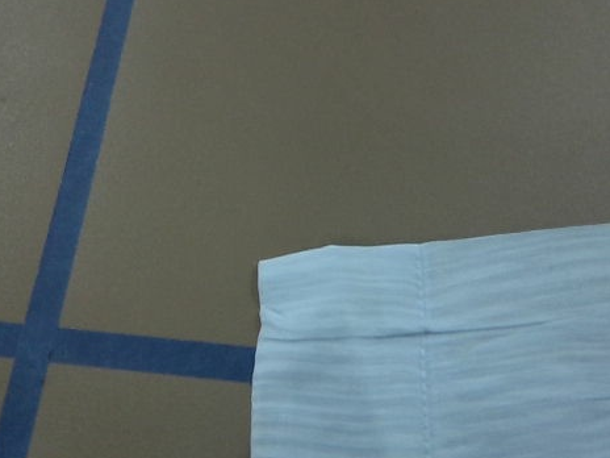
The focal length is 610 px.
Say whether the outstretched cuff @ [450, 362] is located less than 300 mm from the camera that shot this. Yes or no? Yes.
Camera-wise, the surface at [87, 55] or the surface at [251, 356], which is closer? surface at [251, 356]
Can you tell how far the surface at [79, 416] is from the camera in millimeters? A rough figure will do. 168
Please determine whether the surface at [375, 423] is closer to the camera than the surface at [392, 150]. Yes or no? Yes.
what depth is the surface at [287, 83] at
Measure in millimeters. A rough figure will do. 207
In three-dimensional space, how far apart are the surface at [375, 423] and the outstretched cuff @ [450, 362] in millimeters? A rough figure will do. 27
